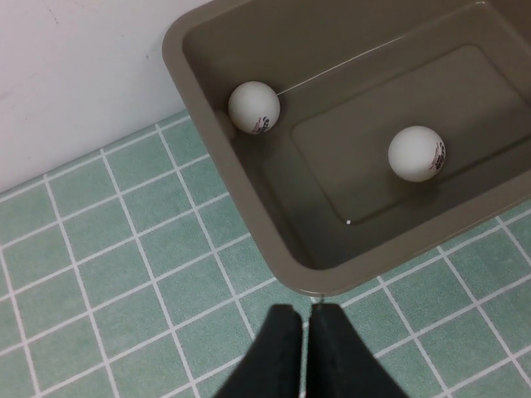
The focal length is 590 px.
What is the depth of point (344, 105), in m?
0.48
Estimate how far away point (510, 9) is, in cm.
48.8
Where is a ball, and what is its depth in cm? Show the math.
Location: (418, 149)
Edges: (388, 154), (445, 154)
Apparent size = 445 − 388 = 57 px
Real size ≈ 3.9 cm
Depth = focal length × real size / apparent size = 590 × 3.9 / 57 = 40.4 cm
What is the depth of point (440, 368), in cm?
38.2
